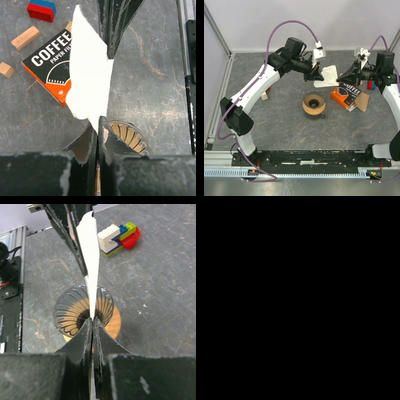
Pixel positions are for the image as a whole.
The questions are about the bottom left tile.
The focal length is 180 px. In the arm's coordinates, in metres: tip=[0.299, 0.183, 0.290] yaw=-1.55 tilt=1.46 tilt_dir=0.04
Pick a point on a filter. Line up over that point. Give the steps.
Filter: at (90, 253)
Where the gripper would land: (121, 378)
Offset right in the picture ~ 0.006 m (measured parallel to the ground, though from here the point appears left of the landing spot)
Offset up in the picture ~ 0.046 m
Picture right, in the arm's axes = (cos(yaw), sin(yaw)) = (cos(-1.55), sin(-1.55)) = (0.021, -1.000)
Picture up, in the arm's axes = (-sin(yaw), cos(yaw)) = (1.000, 0.021)
Move = offset right * picture right + offset up * picture up = 0.006 * (0.021, -1.000) + 0.046 * (1.000, 0.021) = (0.046, -0.005) m
Target = tip + move = (0.299, 0.183) + (0.046, -0.005) = (0.345, 0.178) m
Distance to move = sqrt(0.046**2 + (-0.005)**2) = 0.046 m
Lined up to begin with (within 0.02 m)? 0.046 >= 0.02, so no
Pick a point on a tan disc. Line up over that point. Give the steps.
Tan disc: at (114, 323)
Where the gripper would land: (121, 378)
Offset right in the picture ~ 0.003 m
Offset up in the picture ~ 0.084 m
Picture right, in the arm's axes = (cos(yaw), sin(yaw)) = (cos(-1.55), sin(-1.55)) = (0.021, -1.000)
Picture up, in the arm's axes = (-sin(yaw), cos(yaw)) = (1.000, 0.021)
Move = offset right * picture right + offset up * picture up = 0.003 * (0.021, -1.000) + 0.084 * (1.000, 0.021) = (0.084, -0.001) m
Target = tip + move = (0.299, 0.183) + (0.084, -0.001) = (0.383, 0.182) m
Distance to move = sqrt(0.084**2 + (-0.001)**2) = 0.084 m
Lined up to begin with (within 0.02 m)? 0.084 >= 0.02, so no
